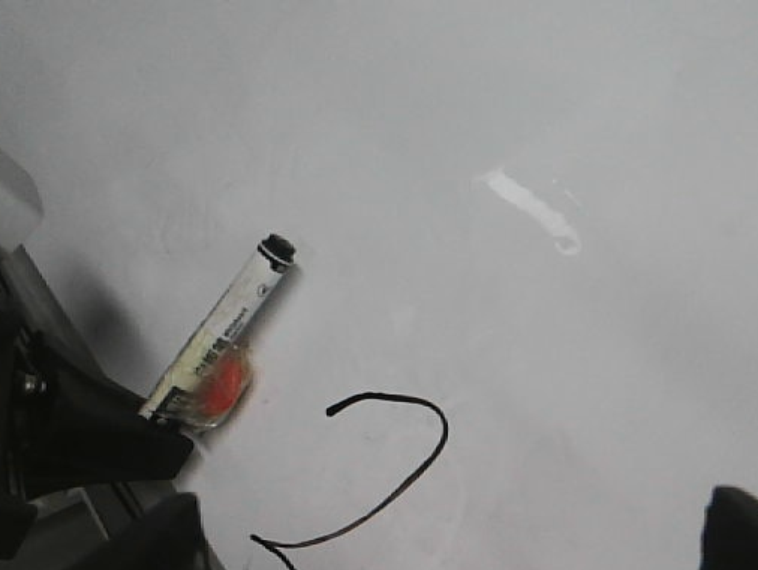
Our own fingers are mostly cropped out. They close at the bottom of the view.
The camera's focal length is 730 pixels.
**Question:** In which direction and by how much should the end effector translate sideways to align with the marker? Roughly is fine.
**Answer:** Left by 10cm

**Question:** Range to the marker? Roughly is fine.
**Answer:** 33cm

